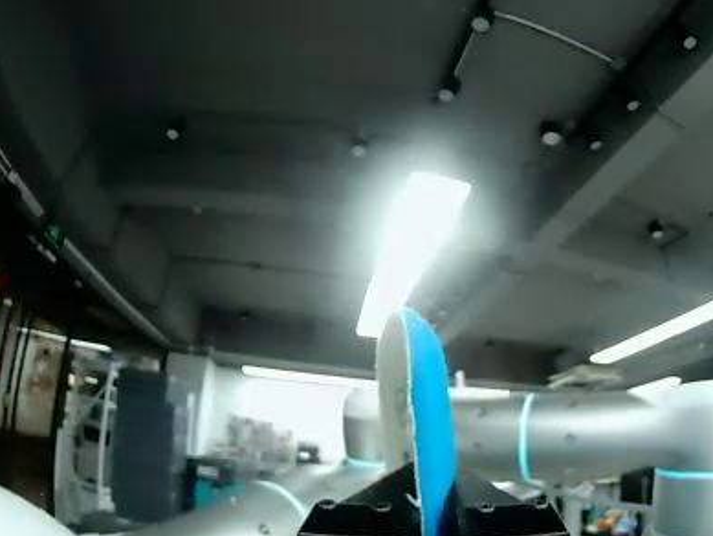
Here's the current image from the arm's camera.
<question>So how far away from us is pixel (x=259, y=171) in this picture? Tell me briefly.</question>
<answer>Around 3.01m.</answer>
<question>How far does pixel (x=312, y=347) lie from the point of view of this shot? Tell me briefly.</question>
<answer>About 5.95m.</answer>
<question>From the camera, how far is pixel (x=233, y=202)? Tell me briefly.</question>
<answer>3.09m.</answer>
<question>Report the depth value at pixel (x=499, y=178). Tell me briefly.</question>
<answer>2.71m, roughly.</answer>
<question>Please tell me the depth of pixel (x=504, y=285) as seen from the camera. Tell me briefly.</question>
<answer>Close to 3.58m.</answer>
<question>Give the depth of pixel (x=508, y=256) relative to the camera. Answer in a sentence.</question>
<answer>It's 3.20m away.</answer>
<question>What distance is pixel (x=153, y=142) from the camera at? Tell me briefly.</question>
<answer>Close to 2.84m.</answer>
<question>Tell me the distance between pixel (x=259, y=171) and pixel (x=153, y=142). Answer in a sentence.</question>
<answer>The distance is about 1.02m.</answer>
